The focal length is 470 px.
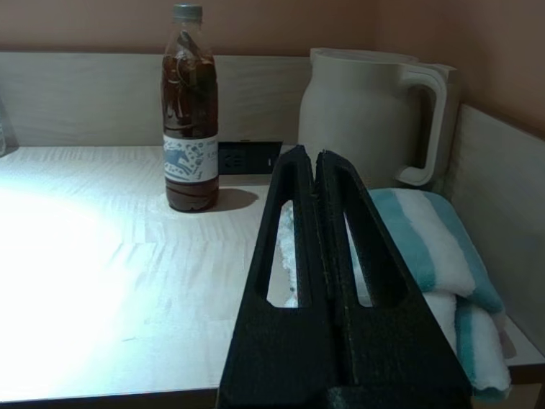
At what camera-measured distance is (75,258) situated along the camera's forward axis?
0.466 metres

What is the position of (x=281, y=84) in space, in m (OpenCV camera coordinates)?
(0.014, -0.196, 0.751)

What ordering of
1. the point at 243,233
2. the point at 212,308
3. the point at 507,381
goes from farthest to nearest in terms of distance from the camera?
the point at 243,233, the point at 212,308, the point at 507,381

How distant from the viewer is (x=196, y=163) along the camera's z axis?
21.19 inches

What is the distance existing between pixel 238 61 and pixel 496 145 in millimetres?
444

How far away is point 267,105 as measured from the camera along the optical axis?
0.764 m

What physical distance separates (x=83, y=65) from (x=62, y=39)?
2.13 inches

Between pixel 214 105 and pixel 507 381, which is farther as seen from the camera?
pixel 214 105

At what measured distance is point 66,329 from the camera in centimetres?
37.1

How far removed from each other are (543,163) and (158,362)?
1.058ft

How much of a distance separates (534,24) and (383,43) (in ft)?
1.152

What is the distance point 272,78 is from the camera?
2.447ft

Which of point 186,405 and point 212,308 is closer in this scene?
point 186,405

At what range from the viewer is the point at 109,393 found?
1.028ft

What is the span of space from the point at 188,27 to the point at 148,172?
0.248 m

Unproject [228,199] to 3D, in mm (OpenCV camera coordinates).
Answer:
(-58, -7, 600)

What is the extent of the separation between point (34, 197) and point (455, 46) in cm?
53.5

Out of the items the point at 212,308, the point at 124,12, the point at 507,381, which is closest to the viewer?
the point at 507,381

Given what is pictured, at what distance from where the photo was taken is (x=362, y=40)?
0.749 metres

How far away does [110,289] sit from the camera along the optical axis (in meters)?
0.420

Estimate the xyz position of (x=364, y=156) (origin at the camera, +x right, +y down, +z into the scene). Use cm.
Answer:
(9.9, -5.2, 50.0)

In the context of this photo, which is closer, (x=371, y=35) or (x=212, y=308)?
(x=212, y=308)

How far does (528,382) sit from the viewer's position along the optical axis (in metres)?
0.354
